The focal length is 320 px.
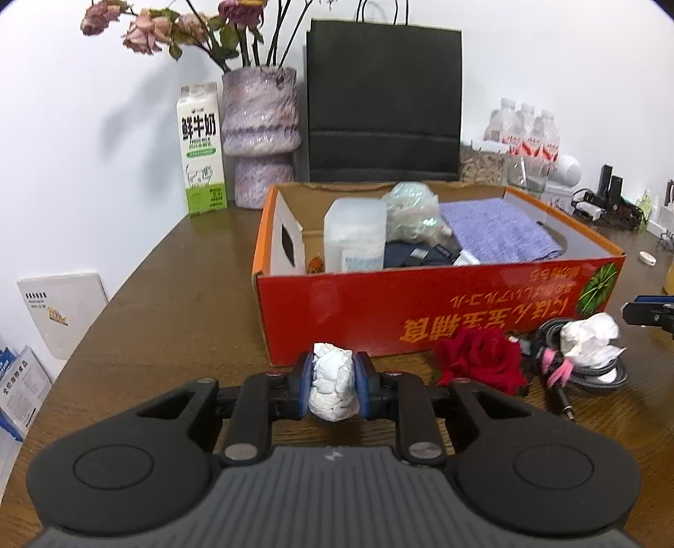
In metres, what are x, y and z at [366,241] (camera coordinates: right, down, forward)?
(0.021, -0.027, 0.211)

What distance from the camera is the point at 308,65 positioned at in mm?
410

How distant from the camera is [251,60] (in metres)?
0.396

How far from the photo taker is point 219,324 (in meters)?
0.248

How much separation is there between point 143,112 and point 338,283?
621 millimetres

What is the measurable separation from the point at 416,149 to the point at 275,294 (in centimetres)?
41.7

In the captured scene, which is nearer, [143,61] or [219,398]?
[219,398]

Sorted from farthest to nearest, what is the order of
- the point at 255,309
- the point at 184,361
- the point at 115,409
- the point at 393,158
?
the point at 393,158
the point at 255,309
the point at 184,361
the point at 115,409

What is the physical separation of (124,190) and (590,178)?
1191 mm

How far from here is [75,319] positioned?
0.717 m

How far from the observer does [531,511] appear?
0.035 m

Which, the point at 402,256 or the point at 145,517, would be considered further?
the point at 402,256

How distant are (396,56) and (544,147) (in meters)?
0.398

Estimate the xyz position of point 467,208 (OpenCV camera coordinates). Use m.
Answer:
(0.148, -0.082, 0.321)

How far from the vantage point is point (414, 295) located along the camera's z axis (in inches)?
7.23

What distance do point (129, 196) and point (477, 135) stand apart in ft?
2.555

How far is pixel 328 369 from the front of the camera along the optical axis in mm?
135

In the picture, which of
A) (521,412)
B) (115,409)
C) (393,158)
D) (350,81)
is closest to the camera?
(521,412)

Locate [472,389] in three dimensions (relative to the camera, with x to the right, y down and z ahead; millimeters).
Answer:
(42, 33, 85)

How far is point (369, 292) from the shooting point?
0.178 m

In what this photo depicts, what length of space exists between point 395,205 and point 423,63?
0.319m

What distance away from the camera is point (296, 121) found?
0.470 metres

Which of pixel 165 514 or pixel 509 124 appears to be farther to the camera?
pixel 509 124
